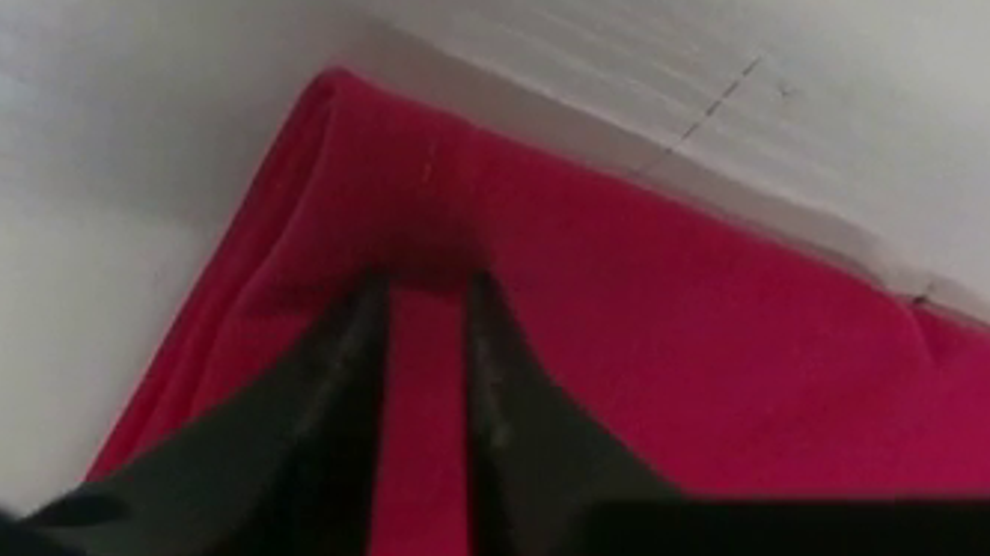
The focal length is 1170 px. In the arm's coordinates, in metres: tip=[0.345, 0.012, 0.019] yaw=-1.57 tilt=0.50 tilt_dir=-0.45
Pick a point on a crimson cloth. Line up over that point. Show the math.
Crimson cloth: pixel (759, 373)
Spot straight below the gripper: (410, 266)
Offset right in the picture: about 0.053 m
Offset up in the picture: about -0.025 m
Picture right, in the arm's axes = (cos(yaw), sin(yaw)) = (cos(-1.57), sin(-1.57)) = (0.001, -1.000)
Picture up, in the arm's axes = (-sin(yaw), cos(yaw)) = (1.000, 0.001)
Move = offset right * picture right + offset up * picture up = 0.053 * (0.001, -1.000) + (-0.025) * (1.000, 0.001) = (-0.025, -0.053) m
New position = tip + move = (0.345, 0.012) + (-0.025, -0.053) = (0.320, -0.041) m
Length of the move = sqrt((-0.025)^2 + (-0.053)^2) = 0.059 m
Lined up before the move (within 0.02 m)? 0.059 >= 0.02, so no
